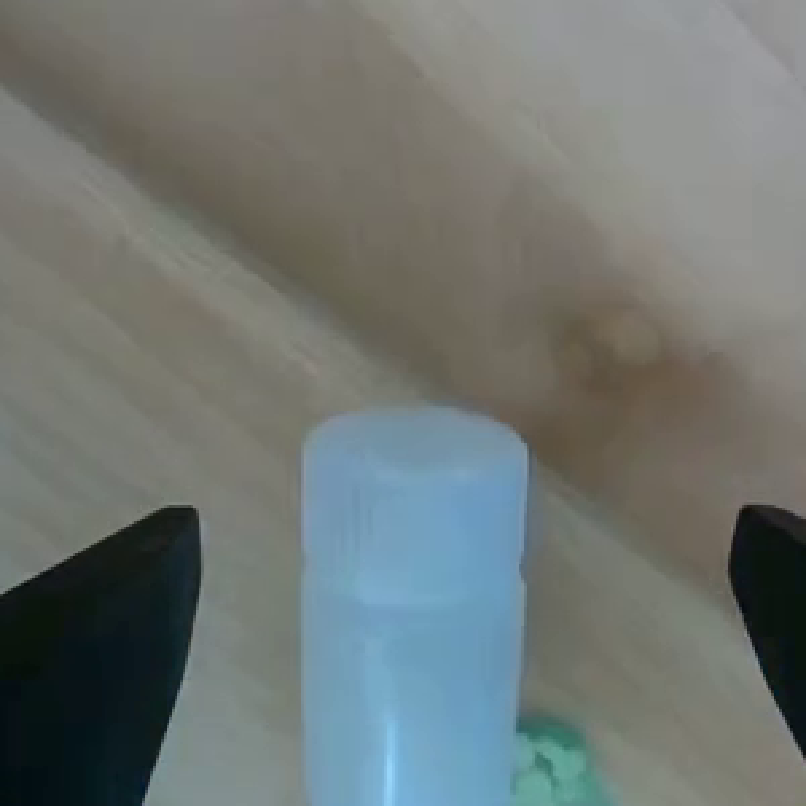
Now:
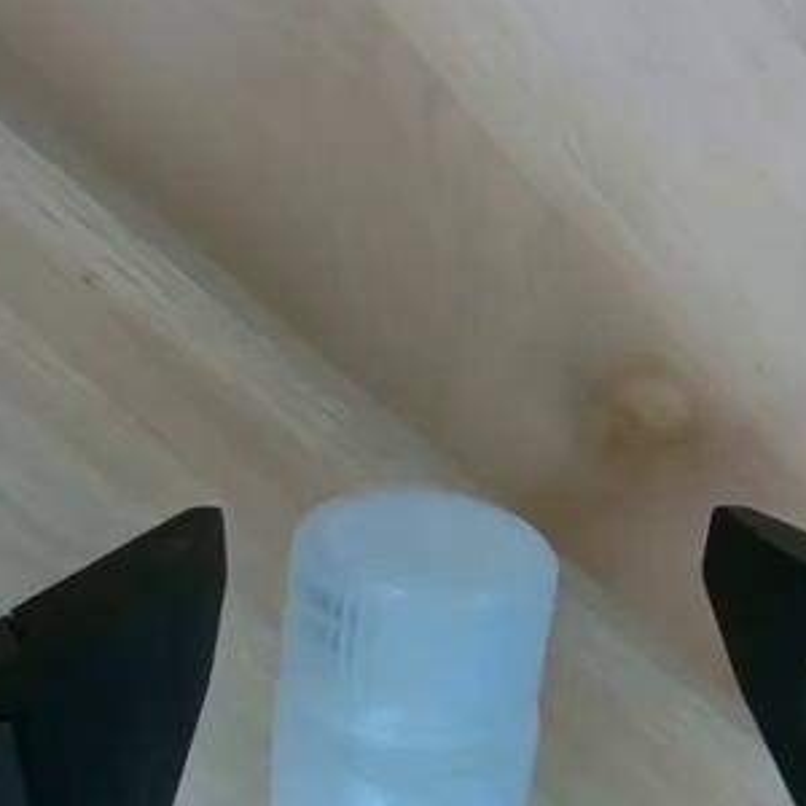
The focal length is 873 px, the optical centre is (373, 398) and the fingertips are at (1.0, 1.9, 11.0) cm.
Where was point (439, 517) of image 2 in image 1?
[428, 423]
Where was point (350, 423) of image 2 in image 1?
[359, 365]
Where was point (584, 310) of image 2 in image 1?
[561, 264]
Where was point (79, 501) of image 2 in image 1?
[129, 445]
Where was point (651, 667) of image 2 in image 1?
[635, 557]
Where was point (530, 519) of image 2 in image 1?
[505, 422]
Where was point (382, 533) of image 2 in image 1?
[378, 434]
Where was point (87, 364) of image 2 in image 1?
[128, 323]
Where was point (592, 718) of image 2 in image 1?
[583, 606]
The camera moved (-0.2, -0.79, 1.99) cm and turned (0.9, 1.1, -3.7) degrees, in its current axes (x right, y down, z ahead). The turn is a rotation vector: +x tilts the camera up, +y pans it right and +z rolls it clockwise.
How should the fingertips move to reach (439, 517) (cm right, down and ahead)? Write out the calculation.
Match in image 1: (428, 423)
Lens distortion: small
With the camera's turn undone = (428, 423) rotated by (-0.9, -1.1, 3.7) degrees = (409, 440)
Parallax in y = 440 - 517 = -77 px
Pixels from centre = 440 - 398 = 42 px
Depth = (focal length * move down - pixels from centre * move ahead) / parallax = (873 * (-0.79) - 42 * 1.99) / (-77) = (-689.67 - 83.58) / (-77) = -773.25 / (-77) = 10.0 cm
Right of the camera = (x - centre x) * depth / focal length = (439 - 373) * 10.0 / 873 = 0.8 cm
Down from the camera = (y - centre y) * depth / focal length = (517 - 398) * 10.0 / 873 = 1.4 cm
Offset = (right, down, depth) - fingertips = (0.8, 1.4, 10.0) - (1.0, 1.9, 11.0) = (-0.2, -0.5, -1.0) cm
Between the fingers? yes
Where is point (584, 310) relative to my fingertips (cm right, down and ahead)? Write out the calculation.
Match in image 1: (561, 264)
Lens distortion: small
With the camera's turn undone = (561, 264) rotated by (-0.9, -1.1, 3.7) degrees = (551, 290)
Parallax in x = 551 - 584 = -33 px
Pixels from centre = 551 - 373 = 178 px
Depth = (focal length * move right - pixels from centre * move ahead) / parallax = (873 * (-0.2) - 178 * 1.99) / (-33) = (-174.6 - 354.22) / (-33) = -528.82 / (-33) = 16.0 cm
Right of the camera = (x - centre x) * depth / focal length = (584 - 373) * 16.0 / 873 = 3.9 cm
Down from the camera = (y - centre y) * depth / focal length = (310 - 398) * 16.0 / 873 = -1.6 cm
Offset = (right, down, depth) - fingertips = (3.9, -1.6, 16.0) - (1.0, 1.9, 11.0) = (2.9, -3.5, 5.0) cm
Between the fingers? no
